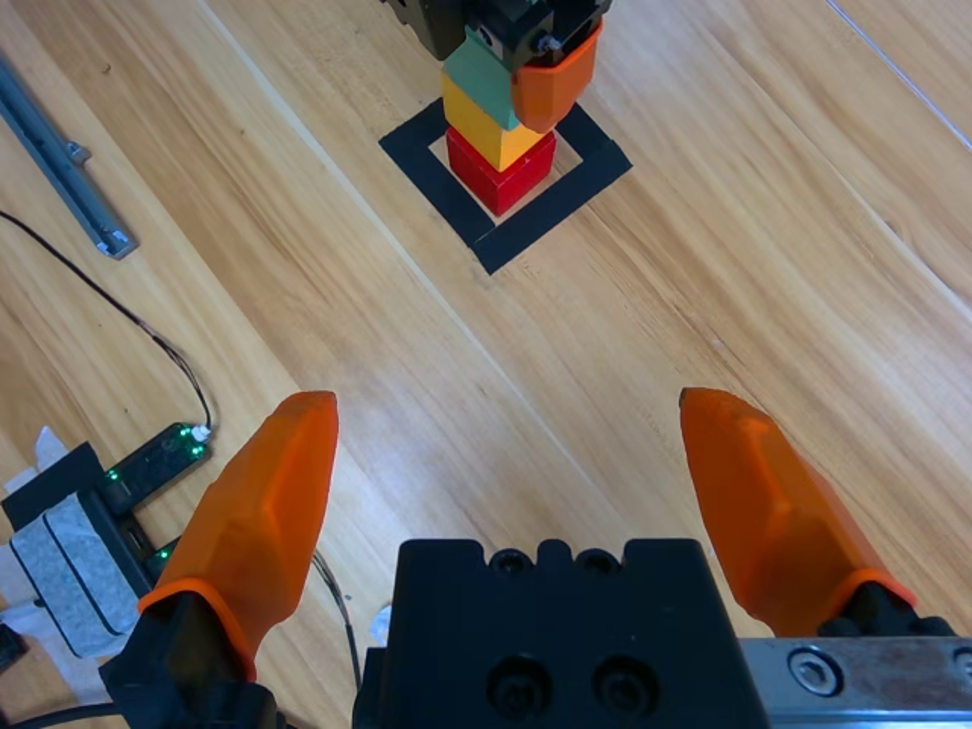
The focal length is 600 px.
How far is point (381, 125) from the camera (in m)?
0.340
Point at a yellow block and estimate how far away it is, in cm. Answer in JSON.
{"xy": [501, 145], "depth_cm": 26.7}
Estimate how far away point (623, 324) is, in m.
0.323
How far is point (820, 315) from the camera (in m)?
0.321
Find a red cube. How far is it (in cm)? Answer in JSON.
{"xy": [497, 189], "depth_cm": 30.2}
